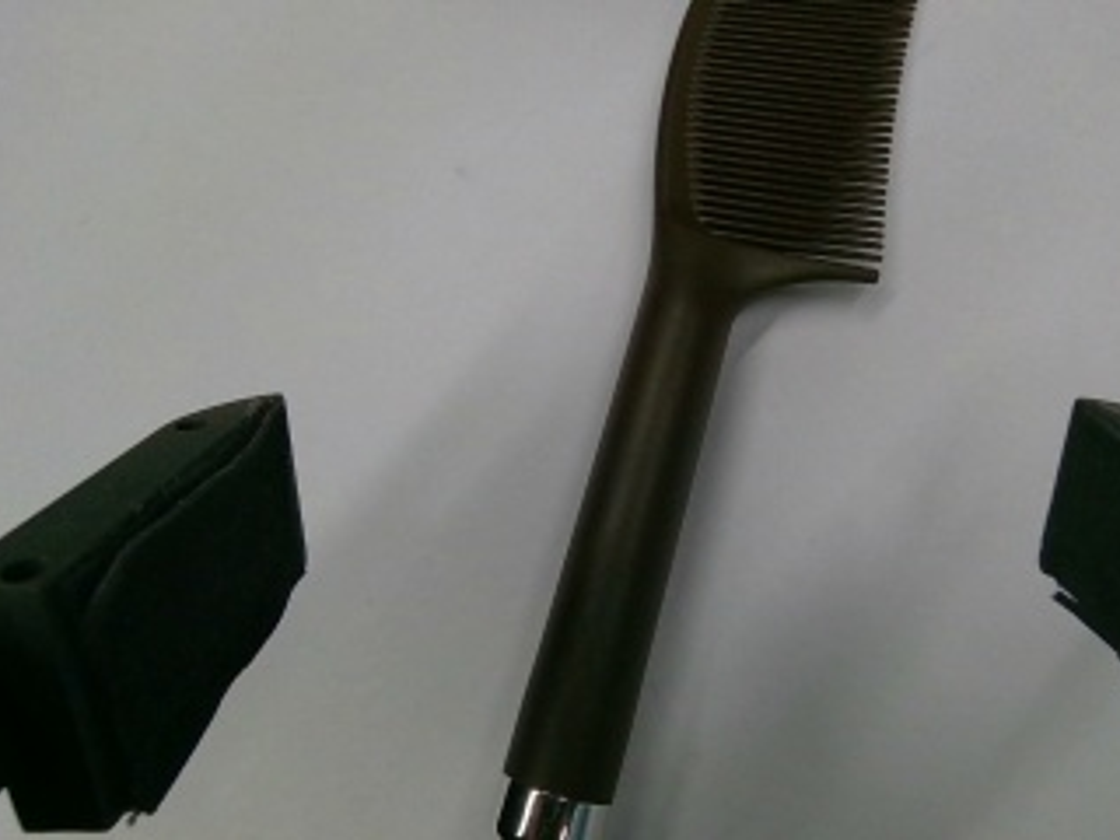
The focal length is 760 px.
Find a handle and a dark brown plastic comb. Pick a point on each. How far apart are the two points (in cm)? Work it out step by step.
Handle: at (572, 740), depth ≈ 12.2 cm
Dark brown plastic comb: at (785, 68), depth ≈ 16.8 cm
Difference in the image plane ≈ 13.7 cm
Depth difference = 16.8 - 12.2 = 4.6 cm
Total distance = √(difference in the image plane² + depth difference²) = √(13.7² + 4.6²) = 14.5 cm
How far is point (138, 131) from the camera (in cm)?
21.8
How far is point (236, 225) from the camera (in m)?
0.198
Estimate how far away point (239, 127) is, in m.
0.209
